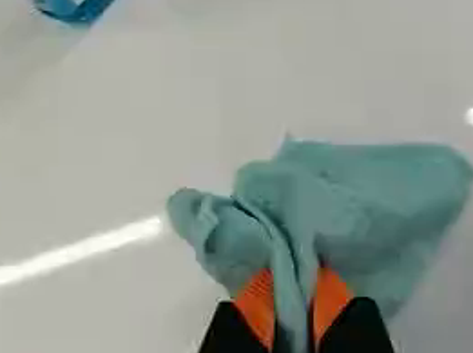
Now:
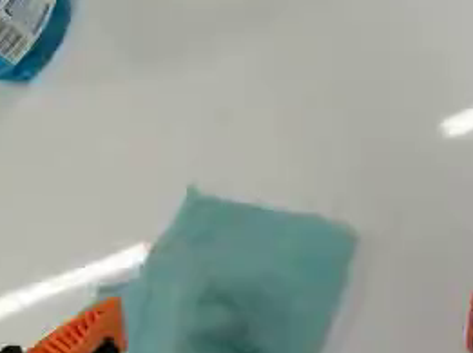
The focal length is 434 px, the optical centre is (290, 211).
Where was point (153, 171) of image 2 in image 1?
[215, 116]
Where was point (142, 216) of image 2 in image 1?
[204, 160]
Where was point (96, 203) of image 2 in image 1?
[158, 146]
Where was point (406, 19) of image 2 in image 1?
out of view
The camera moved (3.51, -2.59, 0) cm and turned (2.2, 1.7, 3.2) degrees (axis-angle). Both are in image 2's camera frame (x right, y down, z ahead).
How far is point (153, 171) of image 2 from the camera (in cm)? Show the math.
In image 1: (215, 116)
Lens distortion: small
Without the rotation = (215, 116) rotated by (-2.2, -1.7, -3.2) degrees = (198, 137)
Parallax in x = 198 − 153 = 45 px
Pixels from centre = 198 − 290 = -92 px
Depth = (focal length × move right − pixels from centre × move ahead) ÷ parallax = (434 × 3.51 − (-92) × 0) ÷ 45 = (1523.34 − 0) ÷ 45 = 1523.34 ÷ 45 = 33.9 cm
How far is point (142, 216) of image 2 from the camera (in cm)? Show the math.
In image 1: (204, 160)
Lens distortion: small
Without the rotation = (204, 160) rotated by (-2.2, -1.7, -3.2) degrees = (189, 182)
Parallax in x = 189 − 142 = 47 px
Pixels from centre = 189 − 290 = -101 px
Depth = (focal length × move right − pixels from centre × move ahead) ÷ parallax = (434 × 3.51 − (-101) × 0) ÷ 47 = (1523.34 − 0) ÷ 47 = 1523.34 ÷ 47 = 32.4 cm
